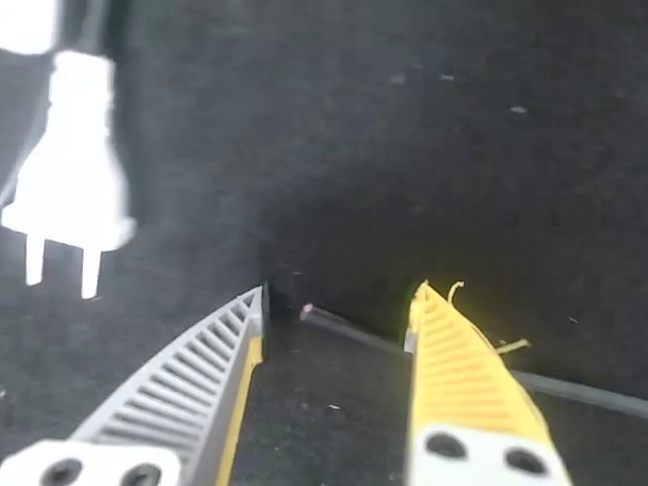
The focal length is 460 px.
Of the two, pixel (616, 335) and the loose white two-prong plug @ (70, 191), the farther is pixel (616, 335).
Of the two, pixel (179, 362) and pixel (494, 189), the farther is pixel (494, 189).
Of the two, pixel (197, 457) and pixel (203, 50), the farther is pixel (203, 50).
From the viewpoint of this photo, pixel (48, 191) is 3.8 in away.
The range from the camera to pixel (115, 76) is 4.0 in.
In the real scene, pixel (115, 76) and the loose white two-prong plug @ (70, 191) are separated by 1.1 in, point to point.
